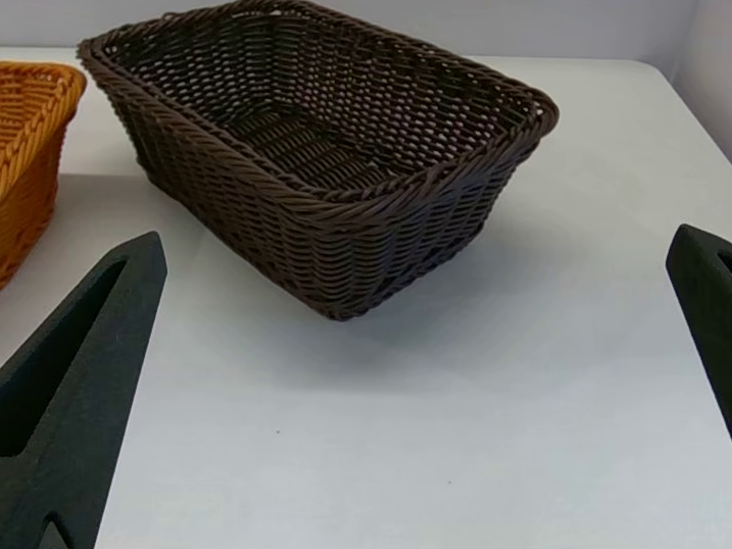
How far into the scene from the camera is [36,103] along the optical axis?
1.497 ft

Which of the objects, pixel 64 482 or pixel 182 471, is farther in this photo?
pixel 182 471

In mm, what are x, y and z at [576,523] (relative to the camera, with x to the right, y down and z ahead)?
(86, 102, 269)

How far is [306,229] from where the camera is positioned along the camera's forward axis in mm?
321

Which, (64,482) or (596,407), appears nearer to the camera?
(64,482)

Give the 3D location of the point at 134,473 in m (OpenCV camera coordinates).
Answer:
(-0.102, 0.088, 0.287)

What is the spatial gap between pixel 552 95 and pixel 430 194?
359 millimetres

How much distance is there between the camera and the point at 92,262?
1.347 ft

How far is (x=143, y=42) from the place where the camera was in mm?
471

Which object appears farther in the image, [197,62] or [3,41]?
[3,41]

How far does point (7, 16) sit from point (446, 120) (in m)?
0.53

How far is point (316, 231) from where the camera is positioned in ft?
1.05

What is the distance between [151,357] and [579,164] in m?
0.35

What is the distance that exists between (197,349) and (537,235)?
0.23 meters

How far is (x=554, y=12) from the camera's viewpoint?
2.223 ft

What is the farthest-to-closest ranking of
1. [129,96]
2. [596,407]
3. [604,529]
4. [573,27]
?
[573,27] > [129,96] > [596,407] > [604,529]

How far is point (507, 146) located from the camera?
35.4 cm

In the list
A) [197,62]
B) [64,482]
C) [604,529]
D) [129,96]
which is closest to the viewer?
[64,482]

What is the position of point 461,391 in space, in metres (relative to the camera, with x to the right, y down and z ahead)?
(0.047, 0.058, 0.326)

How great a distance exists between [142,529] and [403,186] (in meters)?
0.19

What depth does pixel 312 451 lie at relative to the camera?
0.30 metres

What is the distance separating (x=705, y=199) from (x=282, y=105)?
338 millimetres

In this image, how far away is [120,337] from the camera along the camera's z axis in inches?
3.92
